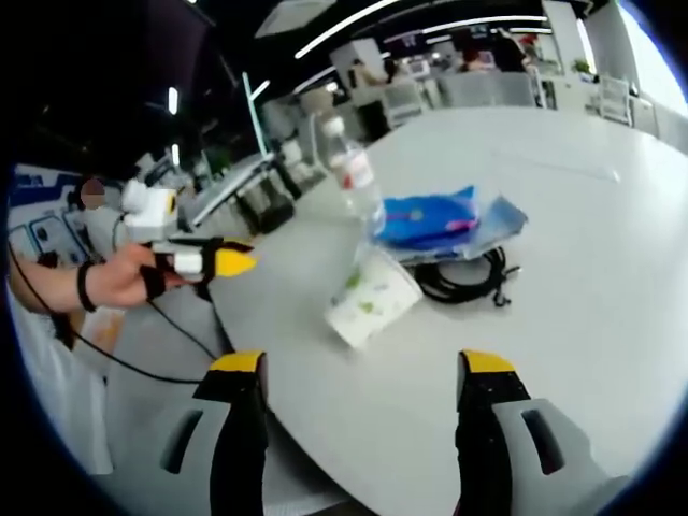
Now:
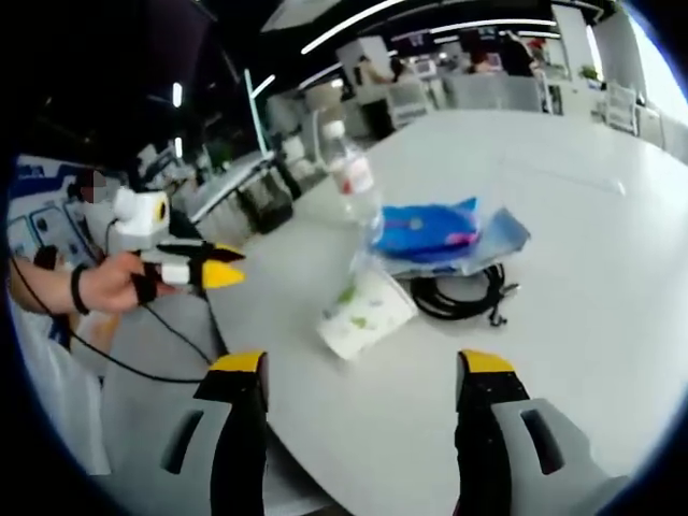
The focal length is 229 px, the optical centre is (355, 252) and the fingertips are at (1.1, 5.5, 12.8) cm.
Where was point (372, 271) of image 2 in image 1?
[377, 258]
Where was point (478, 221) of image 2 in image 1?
[477, 208]
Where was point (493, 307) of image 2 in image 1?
[497, 289]
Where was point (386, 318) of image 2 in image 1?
[392, 303]
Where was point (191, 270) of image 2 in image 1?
[204, 259]
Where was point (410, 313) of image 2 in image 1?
[415, 297]
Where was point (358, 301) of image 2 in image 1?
[364, 286]
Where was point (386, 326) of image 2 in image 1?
[392, 311]
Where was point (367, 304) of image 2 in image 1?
[373, 289]
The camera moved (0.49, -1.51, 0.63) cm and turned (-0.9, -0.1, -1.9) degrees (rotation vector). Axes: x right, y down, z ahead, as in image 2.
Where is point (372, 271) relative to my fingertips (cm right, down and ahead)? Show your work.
Same point in image 1: (377, 258)
Lens distortion: small
Without the rotation = (377, 258) rotated by (0.9, 0.1, 1.9) degrees = (377, 255)
Disparity in y = 255 - 271 = -16 px
Pixels from centre = 255 - 252 = 3 px
Depth = (focal length * move down - pixels from centre * move ahead) / disparity = (229 * (-1.51) - 3 * 0.63) / (-16) = (-345.79 - 1.89) / (-16) = -347.68 / (-16) = 21.7 cm
Right of the camera = (x - centre x) * depth / focal length = (372 - 355) * 21.7 / 229 = 1.6 cm
Down from the camera = (y - centre y) * depth / focal length = (271 - 252) * 21.7 / 229 = 1.8 cm
From the fingertips = (right, down, depth) - fingertips = (1.6, 1.8, 21.7) - (1.1, 5.5, 12.8) = (0.5, -3.7, 8.9) cm
Would the fingertips close on that exact spot? no
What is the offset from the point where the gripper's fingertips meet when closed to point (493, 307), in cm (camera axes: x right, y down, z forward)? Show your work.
Same point in image 1: (497, 289)
Lens distortion: too large to triangulate
Estimated depth ~ 18.4 cm
Right of the camera ~ 13.2 cm
Down from the camera ~ 5.3 cm
From the fingertips = (right, down, depth) - fingertips = (13.2, 5.3, 18.4) - (1.1, 5.5, 12.8) = (12.1, -0.2, 5.6) cm
Would the fingertips close on that exact spot? no
